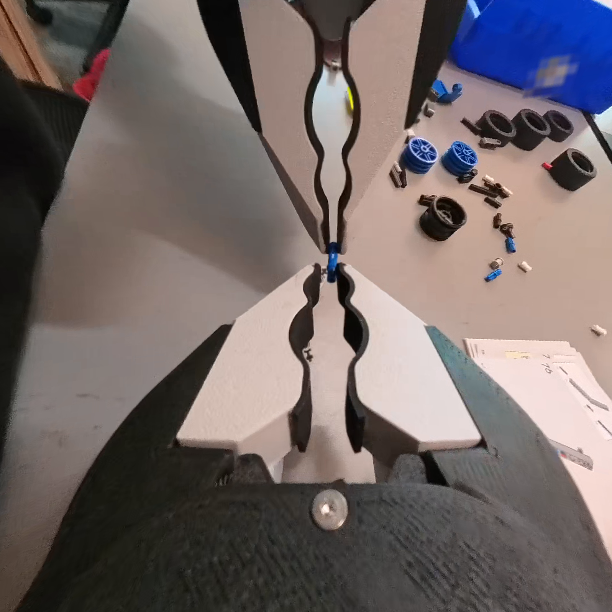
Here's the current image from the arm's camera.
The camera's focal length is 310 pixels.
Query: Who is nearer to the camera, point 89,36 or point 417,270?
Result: Point 417,270
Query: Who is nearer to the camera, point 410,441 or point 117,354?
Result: Point 410,441
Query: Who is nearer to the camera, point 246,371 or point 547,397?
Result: Point 246,371
